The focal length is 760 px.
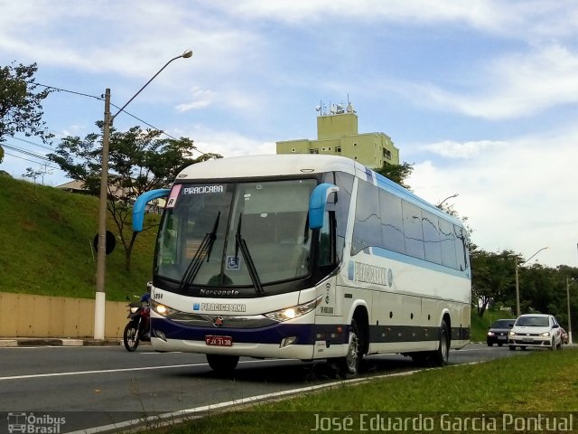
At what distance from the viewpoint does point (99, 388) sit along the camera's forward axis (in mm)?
9500

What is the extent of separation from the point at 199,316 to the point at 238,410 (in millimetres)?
3749

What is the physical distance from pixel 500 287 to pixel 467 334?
194 feet

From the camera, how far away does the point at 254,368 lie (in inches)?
562

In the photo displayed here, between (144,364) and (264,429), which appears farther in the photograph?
(144,364)

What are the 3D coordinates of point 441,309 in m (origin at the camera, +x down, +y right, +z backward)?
(2.08, 3.43, -17.20)

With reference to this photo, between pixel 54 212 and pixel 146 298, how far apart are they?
972 inches

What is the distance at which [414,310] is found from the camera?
15.3 meters

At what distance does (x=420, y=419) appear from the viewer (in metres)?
6.57

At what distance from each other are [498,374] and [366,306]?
262 cm

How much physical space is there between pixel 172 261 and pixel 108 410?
12.3 ft

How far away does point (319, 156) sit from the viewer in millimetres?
11844

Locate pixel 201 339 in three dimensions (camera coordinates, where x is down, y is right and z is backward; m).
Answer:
(1.73, -1.24, -10.83)

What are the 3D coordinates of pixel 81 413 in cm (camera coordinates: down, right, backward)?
(193, -204, -751)

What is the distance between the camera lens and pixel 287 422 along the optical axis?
6465 millimetres

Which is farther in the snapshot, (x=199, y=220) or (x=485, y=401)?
(x=199, y=220)

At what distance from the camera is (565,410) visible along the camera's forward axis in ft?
22.5

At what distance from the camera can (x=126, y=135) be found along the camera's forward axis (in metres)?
36.4

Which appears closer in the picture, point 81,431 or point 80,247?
point 81,431

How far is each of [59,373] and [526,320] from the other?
78.0 ft

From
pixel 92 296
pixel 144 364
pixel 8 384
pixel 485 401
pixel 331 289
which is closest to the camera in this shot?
pixel 485 401

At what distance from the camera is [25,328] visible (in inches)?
899

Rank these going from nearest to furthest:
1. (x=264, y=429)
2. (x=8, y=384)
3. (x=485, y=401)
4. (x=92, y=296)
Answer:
(x=264, y=429) → (x=485, y=401) → (x=8, y=384) → (x=92, y=296)
